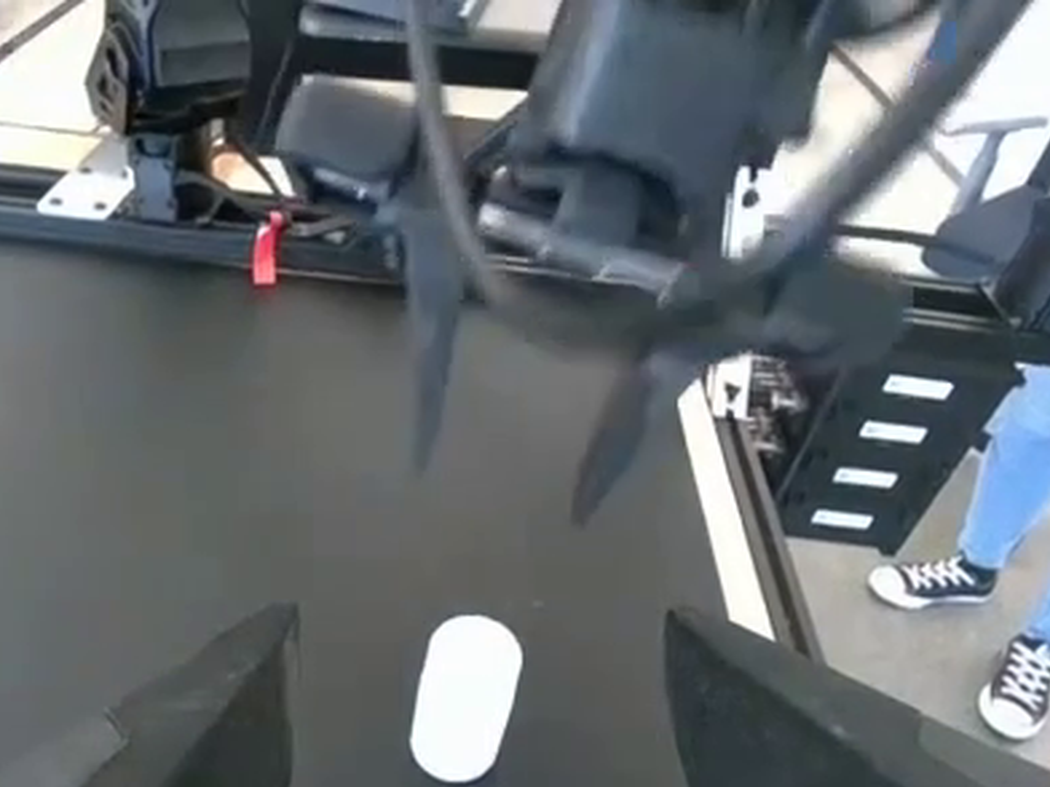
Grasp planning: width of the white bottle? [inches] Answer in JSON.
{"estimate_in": 1.3}
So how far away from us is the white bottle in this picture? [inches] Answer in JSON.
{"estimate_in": 11.3}
